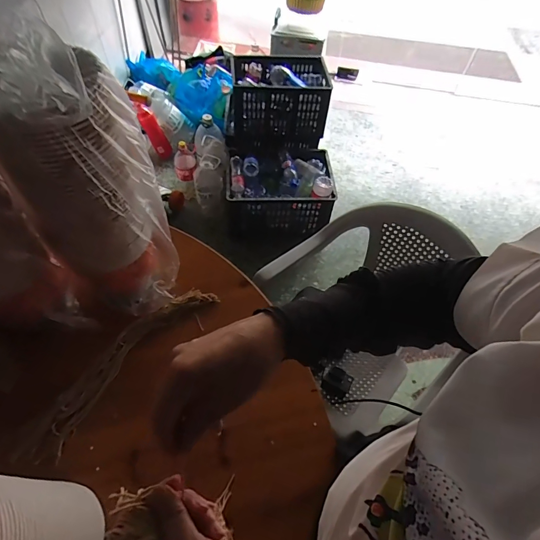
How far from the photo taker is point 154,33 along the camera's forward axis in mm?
2370

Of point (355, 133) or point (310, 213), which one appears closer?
point (310, 213)

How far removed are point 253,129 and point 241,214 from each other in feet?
1.339

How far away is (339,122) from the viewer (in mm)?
2350

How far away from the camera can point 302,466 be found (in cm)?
62.2

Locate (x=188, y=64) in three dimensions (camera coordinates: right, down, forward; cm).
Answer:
(-50.1, -126.8, 229.0)

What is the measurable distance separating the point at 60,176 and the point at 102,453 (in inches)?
17.89

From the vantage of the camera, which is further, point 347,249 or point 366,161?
point 366,161

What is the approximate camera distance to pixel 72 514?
548 mm

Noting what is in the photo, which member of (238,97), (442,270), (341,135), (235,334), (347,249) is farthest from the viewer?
(341,135)

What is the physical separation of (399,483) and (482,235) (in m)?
1.983

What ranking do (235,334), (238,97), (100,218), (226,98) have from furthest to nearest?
(226,98) → (238,97) → (100,218) → (235,334)

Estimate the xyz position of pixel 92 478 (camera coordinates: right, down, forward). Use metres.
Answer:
(-0.290, 0.342, 0.601)

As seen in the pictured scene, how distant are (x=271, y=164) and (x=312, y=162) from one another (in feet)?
0.638

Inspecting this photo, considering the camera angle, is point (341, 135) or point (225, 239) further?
point (341, 135)

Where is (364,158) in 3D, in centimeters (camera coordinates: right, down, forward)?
(58.4, -68.6, 226.3)

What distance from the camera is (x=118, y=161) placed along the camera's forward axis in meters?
0.510

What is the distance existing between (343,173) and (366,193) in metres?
0.185

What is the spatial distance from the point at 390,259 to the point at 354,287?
0.766m

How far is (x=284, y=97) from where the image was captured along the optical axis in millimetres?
1663

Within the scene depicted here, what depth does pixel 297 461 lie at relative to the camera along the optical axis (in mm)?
626

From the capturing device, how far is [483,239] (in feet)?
6.359

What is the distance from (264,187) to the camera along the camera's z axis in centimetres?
171.0
